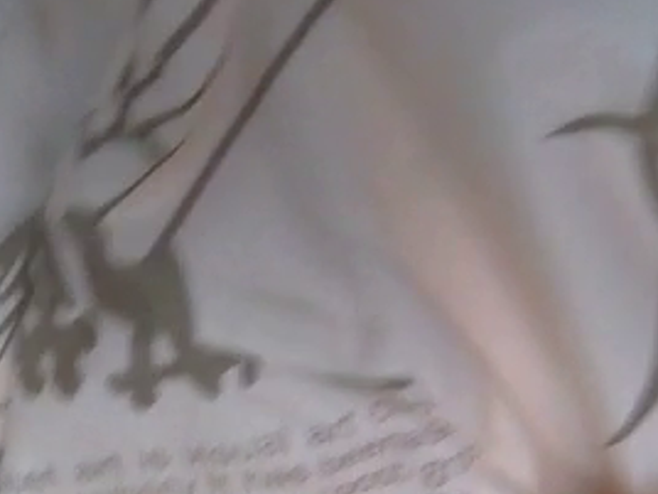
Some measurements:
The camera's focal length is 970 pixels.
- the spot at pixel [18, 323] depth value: 141 millimeters
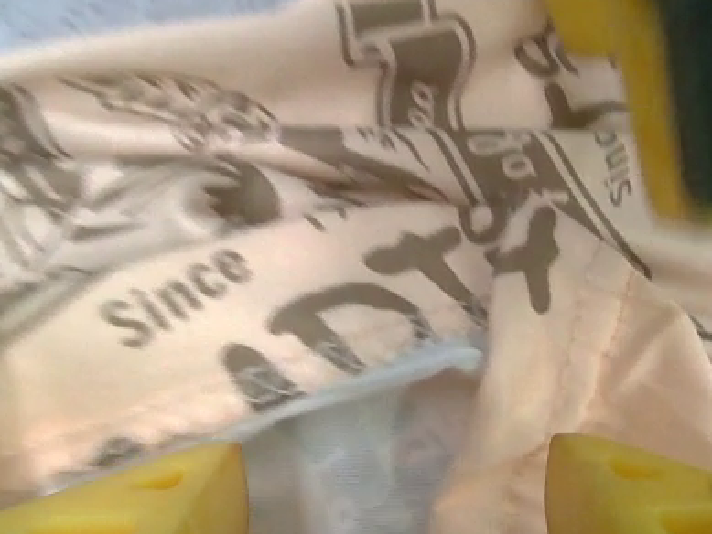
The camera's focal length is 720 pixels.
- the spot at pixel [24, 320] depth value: 115 millimeters
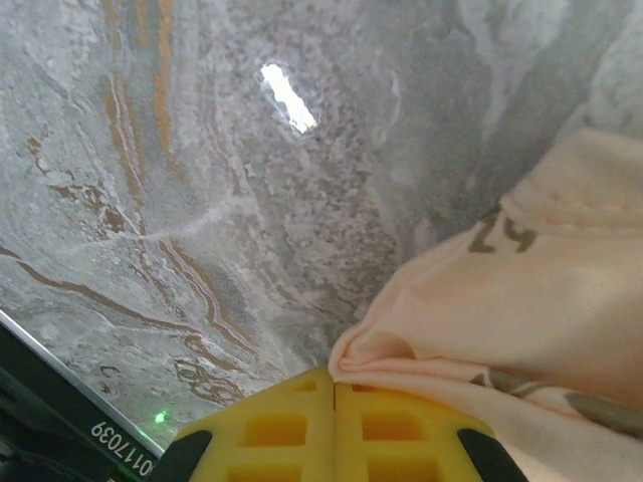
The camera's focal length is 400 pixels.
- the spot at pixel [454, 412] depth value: 69 millimeters
